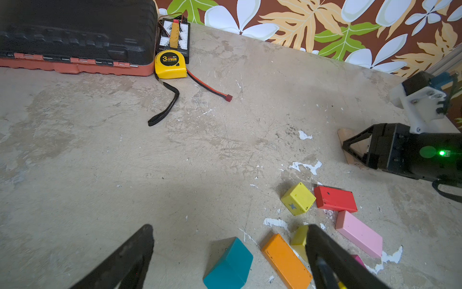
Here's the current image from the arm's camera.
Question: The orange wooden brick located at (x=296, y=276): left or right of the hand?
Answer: right

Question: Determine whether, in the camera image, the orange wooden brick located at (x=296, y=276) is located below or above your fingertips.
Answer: below

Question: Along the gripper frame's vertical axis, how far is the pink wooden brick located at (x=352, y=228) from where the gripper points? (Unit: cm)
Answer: 12.2 down

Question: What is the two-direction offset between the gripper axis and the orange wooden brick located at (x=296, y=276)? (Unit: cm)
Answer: 7.9 to the right, then 12.8 down

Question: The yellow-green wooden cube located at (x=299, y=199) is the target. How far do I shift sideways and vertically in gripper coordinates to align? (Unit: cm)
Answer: 9.8 to the right, then 7.8 down

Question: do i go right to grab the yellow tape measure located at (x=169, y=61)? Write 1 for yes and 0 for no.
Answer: 0

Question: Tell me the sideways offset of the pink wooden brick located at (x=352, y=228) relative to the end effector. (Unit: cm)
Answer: 18.0 to the right

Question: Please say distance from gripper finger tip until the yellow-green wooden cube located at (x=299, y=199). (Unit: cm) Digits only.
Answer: 16.3

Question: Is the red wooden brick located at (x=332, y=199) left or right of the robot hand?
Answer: right

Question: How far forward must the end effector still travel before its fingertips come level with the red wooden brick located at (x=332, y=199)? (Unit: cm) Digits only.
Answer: 12.6

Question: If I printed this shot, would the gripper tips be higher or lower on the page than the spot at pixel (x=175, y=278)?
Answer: higher

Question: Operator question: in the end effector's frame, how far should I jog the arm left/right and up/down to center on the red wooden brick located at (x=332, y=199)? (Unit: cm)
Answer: 16.3 to the right, then 10.0 down

